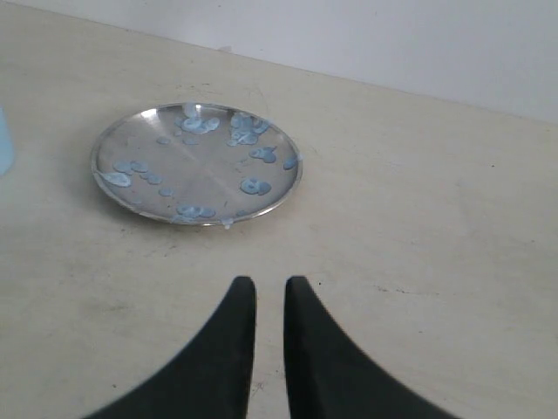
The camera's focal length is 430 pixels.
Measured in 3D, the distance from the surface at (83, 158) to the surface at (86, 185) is 4.5 cm.
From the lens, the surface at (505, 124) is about 60.9 cm away.
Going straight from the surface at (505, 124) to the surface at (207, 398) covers 64.9 cm.
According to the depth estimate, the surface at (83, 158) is 42.6 cm from the camera.
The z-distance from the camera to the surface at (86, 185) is 39.4 cm.
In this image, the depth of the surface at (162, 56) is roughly 64.3 cm.
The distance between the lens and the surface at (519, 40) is 56.8 cm.
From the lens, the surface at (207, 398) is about 6.4 cm away.
